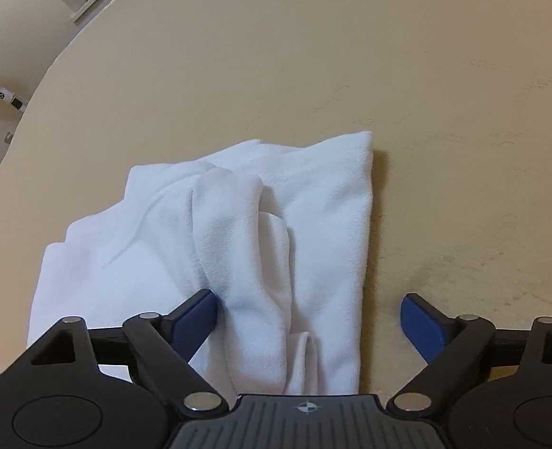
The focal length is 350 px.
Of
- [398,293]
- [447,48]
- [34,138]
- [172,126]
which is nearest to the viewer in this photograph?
[398,293]

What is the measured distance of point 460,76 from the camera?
0.201m

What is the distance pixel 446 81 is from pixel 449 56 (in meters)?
0.028

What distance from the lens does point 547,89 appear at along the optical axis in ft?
0.531

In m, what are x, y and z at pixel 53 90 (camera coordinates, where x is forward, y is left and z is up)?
(0.869, 0.683, 0.392)

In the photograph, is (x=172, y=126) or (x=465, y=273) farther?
(x=172, y=126)

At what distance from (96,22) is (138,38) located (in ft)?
2.409

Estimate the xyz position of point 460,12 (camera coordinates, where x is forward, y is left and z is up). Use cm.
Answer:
(22.7, -14.9, 17.6)

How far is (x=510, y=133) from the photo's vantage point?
0.546ft

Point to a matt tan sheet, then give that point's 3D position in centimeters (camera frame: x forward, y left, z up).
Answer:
[455, 86], at (20.0, -11.6, 9.1)

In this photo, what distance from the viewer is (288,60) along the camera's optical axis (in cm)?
30.0

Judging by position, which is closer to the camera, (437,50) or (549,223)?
(549,223)

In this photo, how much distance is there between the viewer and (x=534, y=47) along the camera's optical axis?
17.8 cm

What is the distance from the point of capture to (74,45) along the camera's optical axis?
3.563ft

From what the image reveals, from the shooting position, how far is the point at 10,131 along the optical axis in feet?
5.900

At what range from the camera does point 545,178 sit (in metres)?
0.145

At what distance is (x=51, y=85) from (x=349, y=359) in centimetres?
123.7

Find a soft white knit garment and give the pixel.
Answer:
(265, 238)

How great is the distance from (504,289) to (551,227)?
4.0 cm
